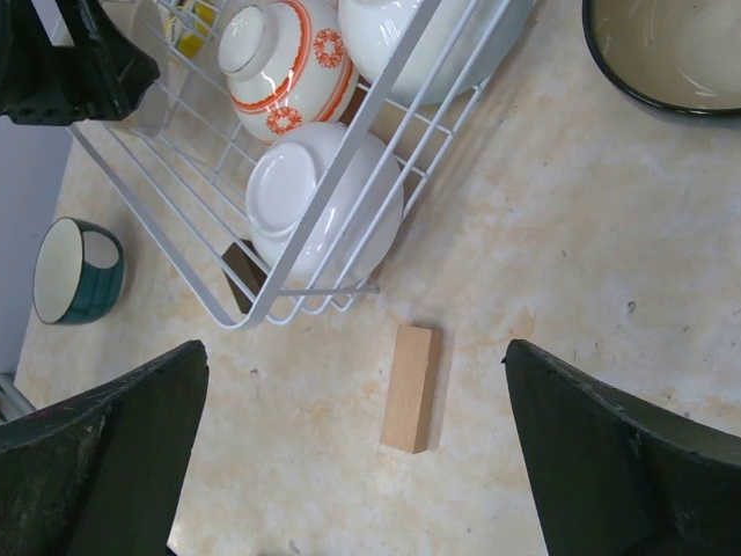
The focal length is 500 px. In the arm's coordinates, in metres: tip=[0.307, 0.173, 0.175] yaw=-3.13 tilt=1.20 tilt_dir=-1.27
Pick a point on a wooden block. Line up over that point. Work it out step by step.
Wooden block: pixel (410, 388)
Spot straight below the gripper: (533, 374)
Gap right in the image ~ -0.071 m
Gap up in the image ~ -0.006 m
Image right, in the arm's axes = (cos(yaw), sin(yaw)) = (cos(-3.13), sin(-3.13)) = (-1.000, -0.012)
Image up, in the arm's axes = (-sin(yaw), cos(yaw)) = (0.012, -1.000)
Move = gap right * image right + gap up * image up = -0.071 * (-1.000, -0.012) + (-0.006) * (0.012, -1.000) = (0.071, 0.007) m
Target = tip + move = (0.307, 0.173) + (0.071, 0.007) = (0.378, 0.180) m
Length of the move = sqrt(0.071**2 + 0.007**2) = 0.071 m
Lined up before the move (within 0.02 m)? 0.071 >= 0.02, so no
